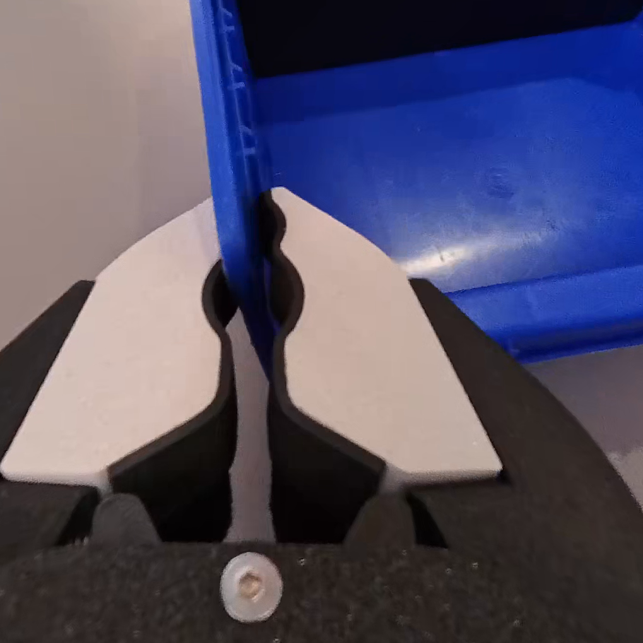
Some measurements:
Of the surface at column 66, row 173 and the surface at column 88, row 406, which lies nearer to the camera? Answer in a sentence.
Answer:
The surface at column 88, row 406 is the nearer one.
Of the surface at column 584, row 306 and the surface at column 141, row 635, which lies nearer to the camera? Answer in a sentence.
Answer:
The surface at column 141, row 635 is the nearer one.
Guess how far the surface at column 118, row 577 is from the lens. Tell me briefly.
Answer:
5.3 cm from the camera.
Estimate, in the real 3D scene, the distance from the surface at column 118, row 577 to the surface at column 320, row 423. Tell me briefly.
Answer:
3.0 cm or so.
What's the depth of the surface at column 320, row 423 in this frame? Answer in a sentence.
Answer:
I'd estimate 7.3 cm.
